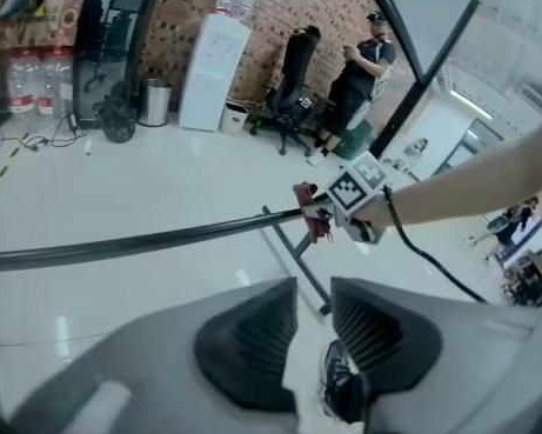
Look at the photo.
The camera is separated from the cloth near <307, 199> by 39.9 centimetres.
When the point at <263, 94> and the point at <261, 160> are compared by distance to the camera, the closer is the point at <261, 160>.
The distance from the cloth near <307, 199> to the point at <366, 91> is 145.6 centimetres.
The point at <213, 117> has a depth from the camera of 120.6 centimetres.
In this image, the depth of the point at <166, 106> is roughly 105.7 centimetres.
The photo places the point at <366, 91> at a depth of 114.2 centimetres.
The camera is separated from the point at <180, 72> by 110.0 centimetres.
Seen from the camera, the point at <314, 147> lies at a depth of 179.2 centimetres.
